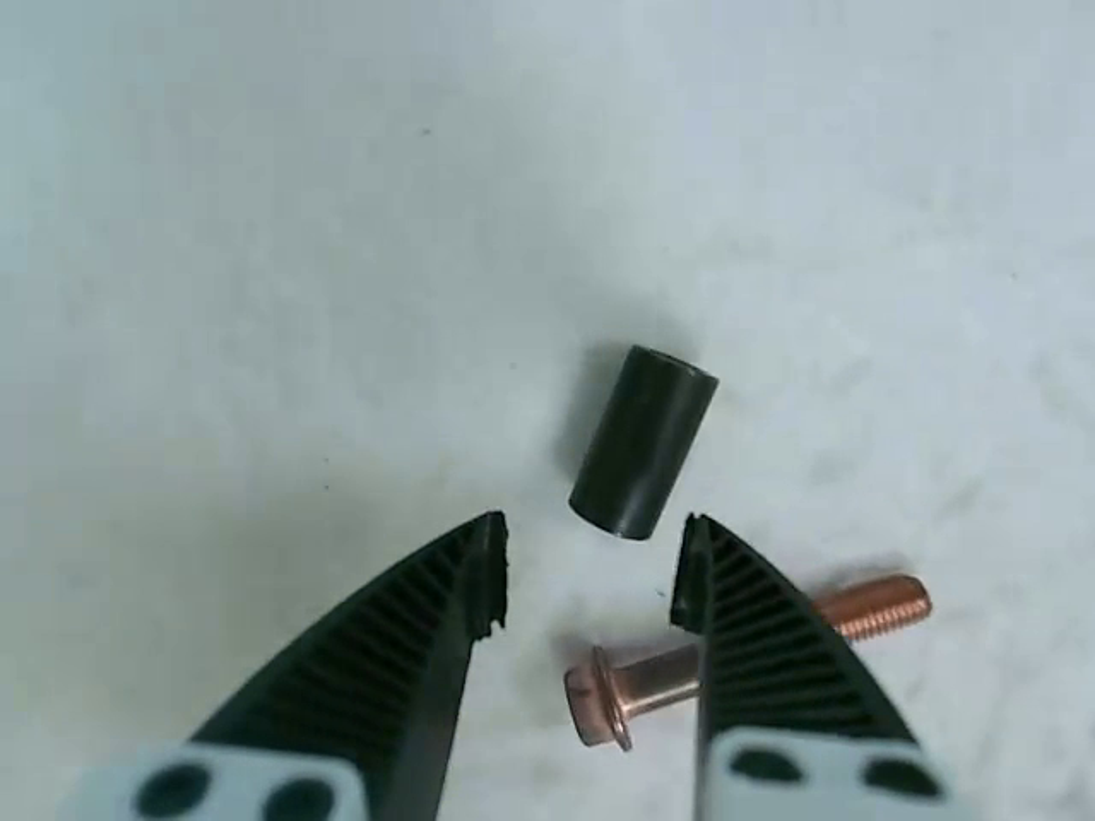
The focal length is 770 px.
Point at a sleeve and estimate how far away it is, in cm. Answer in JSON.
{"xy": [644, 440], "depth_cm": 14.5}
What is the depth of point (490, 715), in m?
0.17
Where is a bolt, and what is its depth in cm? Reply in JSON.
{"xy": [637, 681], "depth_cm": 15.6}
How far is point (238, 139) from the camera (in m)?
0.16
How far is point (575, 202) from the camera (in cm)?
15.5
